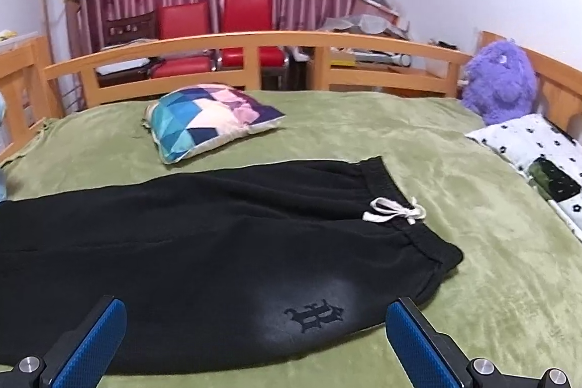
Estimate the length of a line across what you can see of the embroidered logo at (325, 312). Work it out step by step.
True size ≈ 6.7 cm
Opposite edges: (293, 321), (343, 308)
Apparent size = √((343 − 293)² + (321 − 308)²) = 52 px
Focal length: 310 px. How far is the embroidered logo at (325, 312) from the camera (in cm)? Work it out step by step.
Distance from the camera = focal length × true size / apparent size = 310 × 6.7 / 52 = 39.9 cm
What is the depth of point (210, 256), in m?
0.45
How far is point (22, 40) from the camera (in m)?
1.23
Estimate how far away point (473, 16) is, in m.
1.10
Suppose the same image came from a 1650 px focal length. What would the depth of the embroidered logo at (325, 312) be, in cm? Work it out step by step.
Distance from the camera = focal length × true size / apparent size = 1650 × 6.7 / 52 = 212.6 cm
